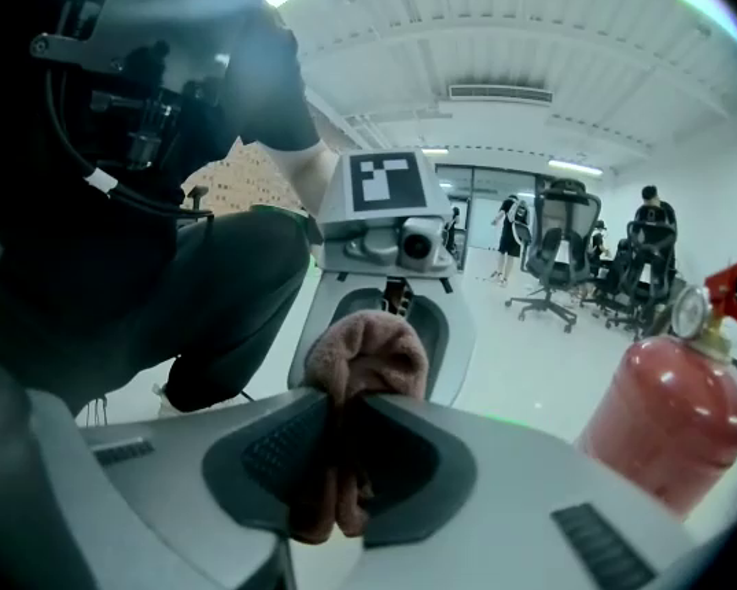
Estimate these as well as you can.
> Please report the distance between the lens and the spot at pixel <343, 335>. [metres] No need to be exact.
0.1m
> From the camera, how far is the spot at pixel <523, 277> (metres)? No need to be exact.
3.2m
> The spot at pixel <482, 320> is less than 0.6m from camera, true? Return a boolean.
false
> Find the distance between the spot at pixel <363, 143> and the camera. [metres] No need to be exact.
3.7m
> Is the spot at pixel <338, 91> nearer the camera than the spot at pixel <353, 310> is? Return a boolean.
false
> 0.44m: is the spot at pixel <265, 288> farther than that from the camera? Return a boolean.
false
> How far do you reckon the spot at pixel <363, 143> is from the spot at pixel <523, 277> (metres)? No need to be exact.
4.1m
> What's the straight distance from the spot at pixel <338, 91> over to the spot at pixel <353, 310> (metres)? No need to be exact.
3.9m
